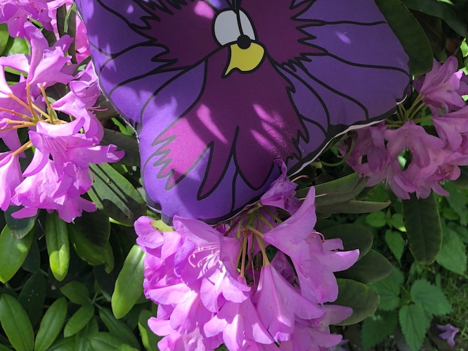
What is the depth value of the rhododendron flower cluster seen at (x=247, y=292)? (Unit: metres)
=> approx. 0.617m
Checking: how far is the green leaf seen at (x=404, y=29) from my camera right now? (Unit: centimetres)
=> approx. 78.7cm
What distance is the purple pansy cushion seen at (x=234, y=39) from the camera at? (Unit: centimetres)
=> approx. 69.8cm
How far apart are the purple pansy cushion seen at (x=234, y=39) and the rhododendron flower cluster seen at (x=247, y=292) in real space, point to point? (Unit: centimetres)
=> approx. 21.8cm
